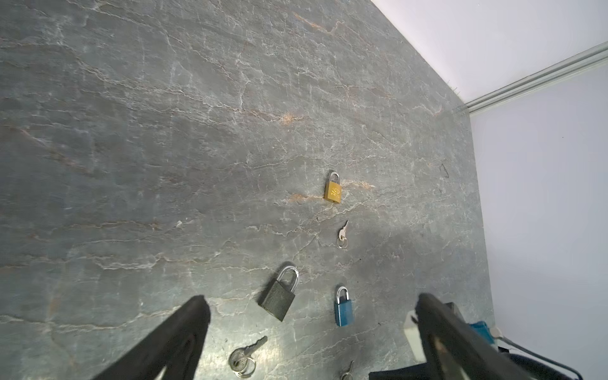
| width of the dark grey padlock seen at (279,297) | 1.2 inches. |
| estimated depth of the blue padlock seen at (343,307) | 10.9 inches. |
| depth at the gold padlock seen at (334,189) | 11.9 inches. |
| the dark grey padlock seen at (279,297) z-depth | 8.9 inches. |
